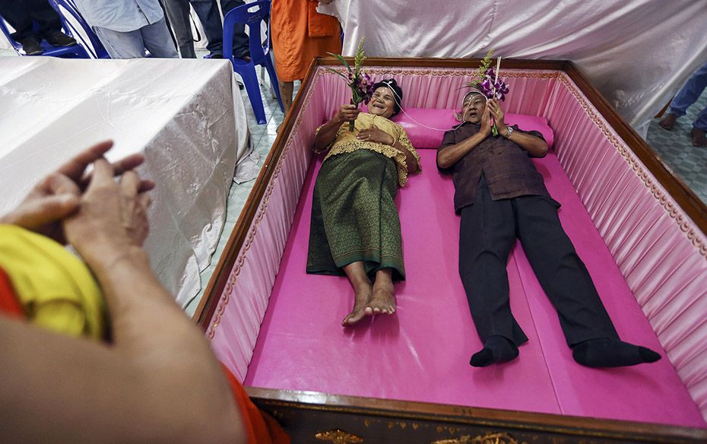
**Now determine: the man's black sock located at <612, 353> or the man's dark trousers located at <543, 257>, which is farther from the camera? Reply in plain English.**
The man's dark trousers is further away.

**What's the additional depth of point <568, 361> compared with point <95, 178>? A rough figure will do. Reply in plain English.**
Around 0.8 m, I think.

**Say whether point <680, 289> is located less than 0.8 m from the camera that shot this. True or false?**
false

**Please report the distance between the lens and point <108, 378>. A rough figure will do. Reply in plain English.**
It's roughly 0.5 m from the lens.

